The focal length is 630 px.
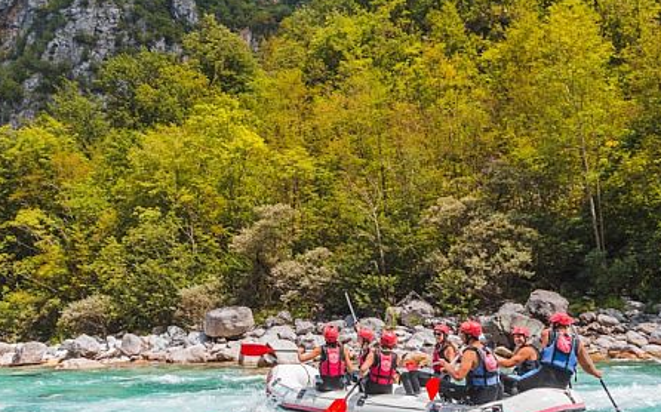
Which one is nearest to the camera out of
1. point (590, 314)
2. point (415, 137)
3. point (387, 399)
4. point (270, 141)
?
point (387, 399)

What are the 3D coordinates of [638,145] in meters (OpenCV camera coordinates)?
(9.13, -1.79, 19.77)

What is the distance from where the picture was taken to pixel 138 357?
18608 millimetres

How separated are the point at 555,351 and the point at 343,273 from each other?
12.0m

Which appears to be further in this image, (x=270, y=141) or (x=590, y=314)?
(x=270, y=141)

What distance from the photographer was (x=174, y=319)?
21883mm

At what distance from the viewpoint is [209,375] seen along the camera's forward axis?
14966mm

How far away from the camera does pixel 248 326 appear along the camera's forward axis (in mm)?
19578

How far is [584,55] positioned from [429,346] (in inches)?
428

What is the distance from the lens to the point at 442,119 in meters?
24.5

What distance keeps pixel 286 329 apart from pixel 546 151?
32.3 ft

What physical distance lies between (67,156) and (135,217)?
6.79 meters

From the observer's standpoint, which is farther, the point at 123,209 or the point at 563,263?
the point at 123,209

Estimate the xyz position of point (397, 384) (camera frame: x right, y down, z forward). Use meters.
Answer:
(1.07, 2.88, 10.30)

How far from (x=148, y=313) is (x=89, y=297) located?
9.11 ft

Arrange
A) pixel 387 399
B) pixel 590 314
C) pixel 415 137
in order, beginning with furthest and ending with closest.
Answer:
pixel 415 137, pixel 590 314, pixel 387 399

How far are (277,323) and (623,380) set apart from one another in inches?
429

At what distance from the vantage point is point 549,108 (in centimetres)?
2056

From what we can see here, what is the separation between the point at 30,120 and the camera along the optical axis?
59596mm

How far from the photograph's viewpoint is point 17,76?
6661cm

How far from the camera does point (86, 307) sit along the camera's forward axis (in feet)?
71.9

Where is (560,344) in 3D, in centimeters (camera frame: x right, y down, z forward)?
(322, 195, 921)

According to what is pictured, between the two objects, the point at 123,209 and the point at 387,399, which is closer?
the point at 387,399
